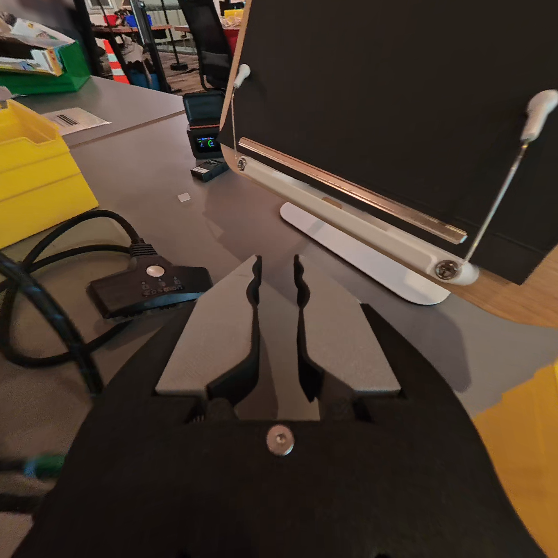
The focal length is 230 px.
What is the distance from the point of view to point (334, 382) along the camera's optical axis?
0.217ft

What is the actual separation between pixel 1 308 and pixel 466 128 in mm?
404

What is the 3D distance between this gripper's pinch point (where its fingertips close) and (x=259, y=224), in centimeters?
17.3

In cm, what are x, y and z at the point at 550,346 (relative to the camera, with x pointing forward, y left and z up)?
(19.8, -22.9, -5.7)

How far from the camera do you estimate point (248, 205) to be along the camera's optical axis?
0.344 m

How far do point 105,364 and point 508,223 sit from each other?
0.297m

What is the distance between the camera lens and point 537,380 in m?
0.105

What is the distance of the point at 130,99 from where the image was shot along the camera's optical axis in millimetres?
712

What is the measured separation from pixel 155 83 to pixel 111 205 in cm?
452.1

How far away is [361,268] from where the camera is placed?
25.4cm

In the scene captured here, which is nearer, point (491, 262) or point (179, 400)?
point (179, 400)

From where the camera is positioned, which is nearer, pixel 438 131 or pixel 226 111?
pixel 438 131

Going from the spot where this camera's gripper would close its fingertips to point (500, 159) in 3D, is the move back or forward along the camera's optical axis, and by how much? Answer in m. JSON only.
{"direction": "back", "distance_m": 0.025}

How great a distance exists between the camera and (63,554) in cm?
3.6

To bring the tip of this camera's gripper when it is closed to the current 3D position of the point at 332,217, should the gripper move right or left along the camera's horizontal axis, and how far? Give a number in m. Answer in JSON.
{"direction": "right", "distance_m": 0.040}

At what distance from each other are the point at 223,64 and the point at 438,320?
267.6 centimetres

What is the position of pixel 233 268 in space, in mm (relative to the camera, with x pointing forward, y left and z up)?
(263, 52, 11)

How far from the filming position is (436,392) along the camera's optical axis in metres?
0.063

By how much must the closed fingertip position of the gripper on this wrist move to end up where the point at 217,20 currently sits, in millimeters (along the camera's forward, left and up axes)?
(1561, 449, 1878)

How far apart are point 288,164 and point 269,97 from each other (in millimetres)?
67

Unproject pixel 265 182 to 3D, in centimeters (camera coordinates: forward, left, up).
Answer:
(20.8, 1.2, 8.6)

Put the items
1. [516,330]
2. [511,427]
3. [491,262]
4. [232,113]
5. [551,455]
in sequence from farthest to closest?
[232,113]
[516,330]
[491,262]
[511,427]
[551,455]

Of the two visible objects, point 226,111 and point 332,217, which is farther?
point 226,111

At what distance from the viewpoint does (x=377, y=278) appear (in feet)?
0.802

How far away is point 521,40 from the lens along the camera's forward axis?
0.384ft

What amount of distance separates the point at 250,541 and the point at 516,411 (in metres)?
0.141

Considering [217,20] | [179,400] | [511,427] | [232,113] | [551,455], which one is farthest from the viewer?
[217,20]
